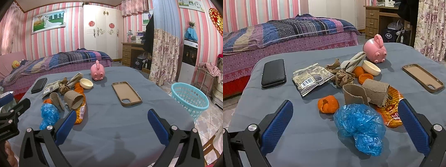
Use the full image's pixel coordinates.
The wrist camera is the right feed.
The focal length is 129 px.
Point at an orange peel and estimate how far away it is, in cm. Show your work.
Pixel: (328, 104)
Edges: (318, 109), (338, 101)
Apparent size = sqrt((338 - 318)^2 + (109 - 101)^2) = 22 px
True size ≈ 4.3 cm
Distance = focal length * true size / apparent size = 129 * 4.3 / 22 = 25.2 cm
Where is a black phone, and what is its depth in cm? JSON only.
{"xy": [273, 73], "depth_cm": 36.1}
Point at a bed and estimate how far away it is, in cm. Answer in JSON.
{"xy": [261, 40], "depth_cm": 95.1}
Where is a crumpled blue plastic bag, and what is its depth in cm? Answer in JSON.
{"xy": [361, 126], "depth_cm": 17.1}
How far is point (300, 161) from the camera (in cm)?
14.6
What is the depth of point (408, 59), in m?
0.469
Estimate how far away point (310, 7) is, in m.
2.391
